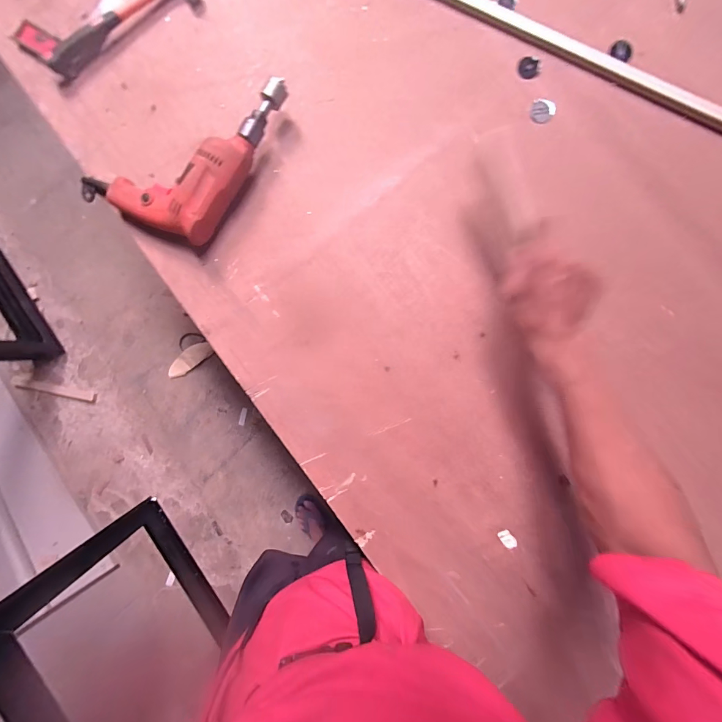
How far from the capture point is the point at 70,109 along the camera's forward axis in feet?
1.90

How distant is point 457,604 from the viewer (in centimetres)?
51.1

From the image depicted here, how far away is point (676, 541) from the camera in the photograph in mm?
308

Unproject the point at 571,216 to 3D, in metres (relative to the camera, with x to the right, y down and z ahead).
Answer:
(0.311, -0.213, 0.522)

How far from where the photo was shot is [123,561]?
1.35 meters

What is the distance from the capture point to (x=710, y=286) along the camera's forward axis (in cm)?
49.9

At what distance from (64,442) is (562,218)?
1.84 m

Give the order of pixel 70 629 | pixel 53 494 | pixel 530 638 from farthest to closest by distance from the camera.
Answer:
pixel 53 494
pixel 70 629
pixel 530 638

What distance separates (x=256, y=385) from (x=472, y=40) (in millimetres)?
626

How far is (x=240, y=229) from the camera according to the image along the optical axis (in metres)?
0.56

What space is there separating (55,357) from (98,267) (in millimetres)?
409

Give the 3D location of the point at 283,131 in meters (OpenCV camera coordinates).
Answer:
(-0.124, -0.367, 0.564)

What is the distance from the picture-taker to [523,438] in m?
0.52

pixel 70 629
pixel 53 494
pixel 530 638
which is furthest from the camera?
pixel 53 494

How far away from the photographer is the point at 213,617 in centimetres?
79.0

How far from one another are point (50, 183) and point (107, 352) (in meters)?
0.74

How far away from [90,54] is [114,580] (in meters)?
1.59

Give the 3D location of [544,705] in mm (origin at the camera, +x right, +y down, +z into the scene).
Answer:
(249, 469, 480)

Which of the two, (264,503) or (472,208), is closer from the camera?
(472,208)

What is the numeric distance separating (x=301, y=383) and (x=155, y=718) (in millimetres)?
1515

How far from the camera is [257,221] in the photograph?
21.98 inches

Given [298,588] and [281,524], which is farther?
[281,524]

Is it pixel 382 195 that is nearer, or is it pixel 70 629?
pixel 382 195
